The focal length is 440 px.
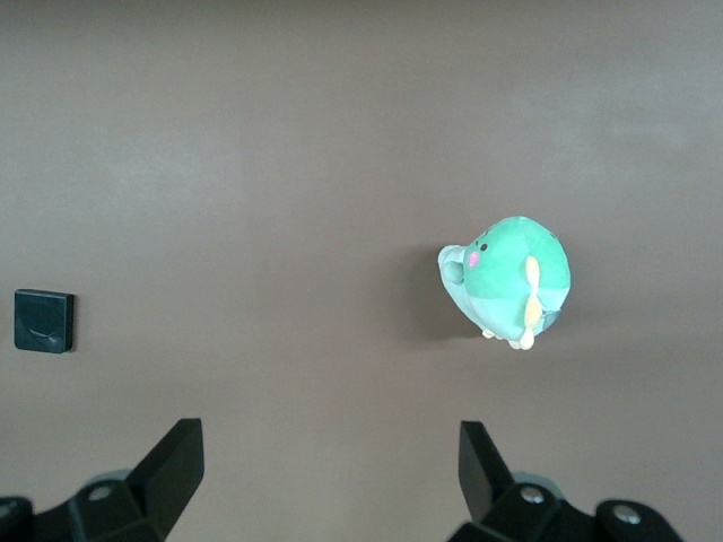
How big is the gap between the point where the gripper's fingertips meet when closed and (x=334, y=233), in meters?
0.44

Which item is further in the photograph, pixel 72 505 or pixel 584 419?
pixel 584 419

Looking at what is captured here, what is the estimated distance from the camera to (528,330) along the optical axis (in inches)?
16.55

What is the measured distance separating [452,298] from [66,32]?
2.009ft

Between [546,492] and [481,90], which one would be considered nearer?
[546,492]

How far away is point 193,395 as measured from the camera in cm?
62.5

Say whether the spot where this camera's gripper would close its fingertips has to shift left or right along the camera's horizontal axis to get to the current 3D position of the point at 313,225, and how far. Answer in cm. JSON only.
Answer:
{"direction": "left", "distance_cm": 5.8}

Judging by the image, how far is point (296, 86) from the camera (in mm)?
568

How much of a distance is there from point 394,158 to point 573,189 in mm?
239

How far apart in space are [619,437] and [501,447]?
16.7 cm

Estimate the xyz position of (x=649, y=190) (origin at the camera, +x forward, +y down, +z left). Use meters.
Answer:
(0.571, -0.109, -0.375)

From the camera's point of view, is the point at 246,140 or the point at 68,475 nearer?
the point at 246,140

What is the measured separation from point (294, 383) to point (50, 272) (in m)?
0.38

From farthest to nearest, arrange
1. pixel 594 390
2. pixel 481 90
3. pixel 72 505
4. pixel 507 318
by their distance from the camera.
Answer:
1. pixel 594 390
2. pixel 481 90
3. pixel 507 318
4. pixel 72 505

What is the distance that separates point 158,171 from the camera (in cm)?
58.7

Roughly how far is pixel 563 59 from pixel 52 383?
2.733 ft

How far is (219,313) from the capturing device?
60.9 cm

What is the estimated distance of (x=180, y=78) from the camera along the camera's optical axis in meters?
0.57

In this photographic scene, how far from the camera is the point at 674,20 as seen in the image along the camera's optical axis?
21.46 inches

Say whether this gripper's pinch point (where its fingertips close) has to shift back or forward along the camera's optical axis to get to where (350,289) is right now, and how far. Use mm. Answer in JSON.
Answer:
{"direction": "forward", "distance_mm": 436}

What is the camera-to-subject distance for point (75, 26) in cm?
56.7

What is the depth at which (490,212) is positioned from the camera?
58.1cm

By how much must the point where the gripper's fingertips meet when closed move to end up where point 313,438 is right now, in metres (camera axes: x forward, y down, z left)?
(0.464, 0.179, 0.062)

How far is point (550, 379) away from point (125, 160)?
0.66m

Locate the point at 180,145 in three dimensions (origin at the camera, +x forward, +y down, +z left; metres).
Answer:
(0.582, -0.171, 0.246)

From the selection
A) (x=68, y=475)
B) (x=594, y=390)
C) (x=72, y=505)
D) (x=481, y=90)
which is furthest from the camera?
(x=68, y=475)

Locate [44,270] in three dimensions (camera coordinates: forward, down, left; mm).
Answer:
(608, -3, 449)
